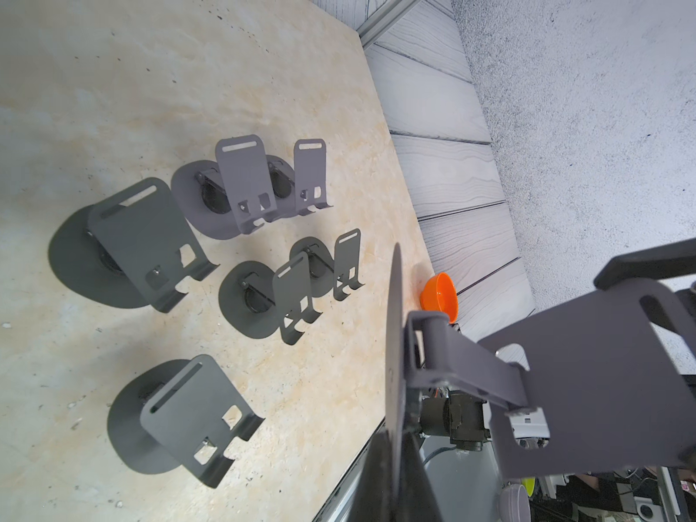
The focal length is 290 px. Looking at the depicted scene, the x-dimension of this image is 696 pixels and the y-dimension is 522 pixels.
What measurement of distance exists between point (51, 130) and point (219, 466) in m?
0.275

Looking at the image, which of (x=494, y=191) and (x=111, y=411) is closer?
(x=111, y=411)

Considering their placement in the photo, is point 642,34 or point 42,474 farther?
point 642,34

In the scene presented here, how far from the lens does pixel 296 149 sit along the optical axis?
1.157 feet

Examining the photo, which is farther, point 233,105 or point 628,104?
point 628,104

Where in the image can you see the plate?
(610, 375)

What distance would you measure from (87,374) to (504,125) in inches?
30.54

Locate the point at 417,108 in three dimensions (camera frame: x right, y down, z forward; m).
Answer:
(0.169, -0.336, 0.693)

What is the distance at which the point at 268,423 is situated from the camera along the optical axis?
0.327 meters

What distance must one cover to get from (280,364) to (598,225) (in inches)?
26.93

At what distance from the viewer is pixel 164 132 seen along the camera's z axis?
0.322 metres

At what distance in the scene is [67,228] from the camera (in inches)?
9.87

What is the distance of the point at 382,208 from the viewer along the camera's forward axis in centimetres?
60.2

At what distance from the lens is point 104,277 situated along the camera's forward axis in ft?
0.847

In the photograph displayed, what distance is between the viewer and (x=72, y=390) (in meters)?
0.230

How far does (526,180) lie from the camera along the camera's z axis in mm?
641

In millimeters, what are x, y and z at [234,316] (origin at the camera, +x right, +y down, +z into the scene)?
(-118, 56, 326)

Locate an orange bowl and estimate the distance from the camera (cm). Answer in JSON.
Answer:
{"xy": [440, 296], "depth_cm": 64.0}

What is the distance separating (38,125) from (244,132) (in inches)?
7.10
